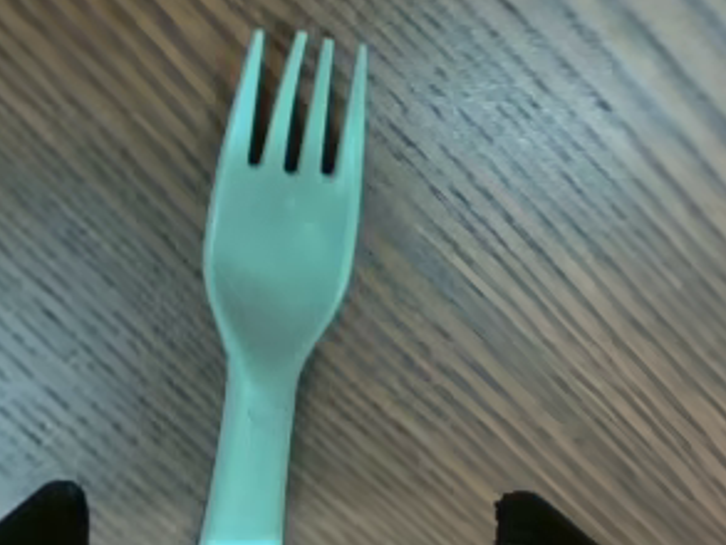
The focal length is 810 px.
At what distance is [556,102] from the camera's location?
5.48 inches

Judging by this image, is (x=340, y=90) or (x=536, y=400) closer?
(x=340, y=90)

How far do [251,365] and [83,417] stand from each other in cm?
3.5

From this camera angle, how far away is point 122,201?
5.37 inches

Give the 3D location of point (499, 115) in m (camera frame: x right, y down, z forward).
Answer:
(0.023, -0.027, 0.139)

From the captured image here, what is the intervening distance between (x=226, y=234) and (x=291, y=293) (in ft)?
0.049

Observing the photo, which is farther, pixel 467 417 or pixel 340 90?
pixel 467 417

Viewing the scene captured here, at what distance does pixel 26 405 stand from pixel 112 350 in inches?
0.79

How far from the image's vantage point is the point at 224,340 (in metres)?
0.140

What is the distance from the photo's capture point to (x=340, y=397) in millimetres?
152

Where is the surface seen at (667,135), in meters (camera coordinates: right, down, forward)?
(0.053, -0.024, 0.143)

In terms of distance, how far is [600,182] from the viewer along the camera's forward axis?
145 mm

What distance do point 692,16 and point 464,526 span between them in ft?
0.339

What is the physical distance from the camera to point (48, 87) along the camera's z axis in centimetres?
12.9

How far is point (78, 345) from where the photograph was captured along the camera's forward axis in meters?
0.144

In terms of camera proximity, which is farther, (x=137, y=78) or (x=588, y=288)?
(x=588, y=288)

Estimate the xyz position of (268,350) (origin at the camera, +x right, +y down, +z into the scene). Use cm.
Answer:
(-1.7, 1.3, 14.0)

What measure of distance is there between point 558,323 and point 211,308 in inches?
2.51

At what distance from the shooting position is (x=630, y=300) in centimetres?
15.2

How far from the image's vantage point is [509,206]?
5.67 inches

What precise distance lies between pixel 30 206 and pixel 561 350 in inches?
3.92
